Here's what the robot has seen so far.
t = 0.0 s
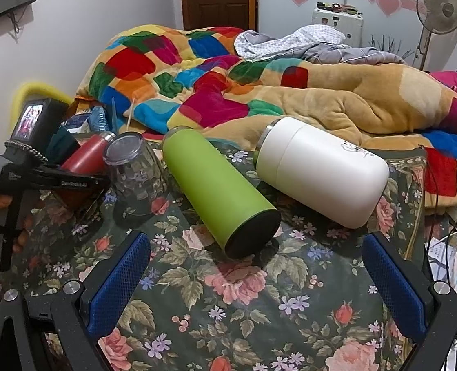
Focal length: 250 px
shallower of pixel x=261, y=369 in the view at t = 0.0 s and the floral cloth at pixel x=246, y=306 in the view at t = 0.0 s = pixel x=261, y=369 in the view at t = 0.0 s
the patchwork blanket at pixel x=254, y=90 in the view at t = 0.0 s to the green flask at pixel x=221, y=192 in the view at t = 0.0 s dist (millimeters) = 507
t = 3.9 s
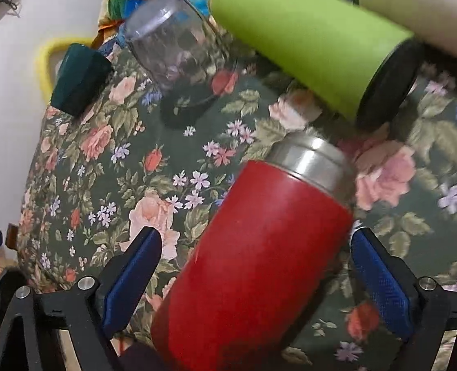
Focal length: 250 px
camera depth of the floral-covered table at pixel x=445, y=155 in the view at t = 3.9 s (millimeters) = 113
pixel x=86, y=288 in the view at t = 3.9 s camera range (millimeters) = 73
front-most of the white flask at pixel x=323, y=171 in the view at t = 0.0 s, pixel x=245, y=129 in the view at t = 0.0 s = white flask at pixel x=323, y=171 in the view at t = 0.0 s
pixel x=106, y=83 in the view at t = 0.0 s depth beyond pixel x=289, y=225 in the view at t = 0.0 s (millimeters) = 400
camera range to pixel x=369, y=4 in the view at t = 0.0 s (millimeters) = 1356
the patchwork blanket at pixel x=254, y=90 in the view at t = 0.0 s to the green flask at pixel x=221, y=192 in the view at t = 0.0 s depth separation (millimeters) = 423
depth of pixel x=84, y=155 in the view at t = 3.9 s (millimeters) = 265
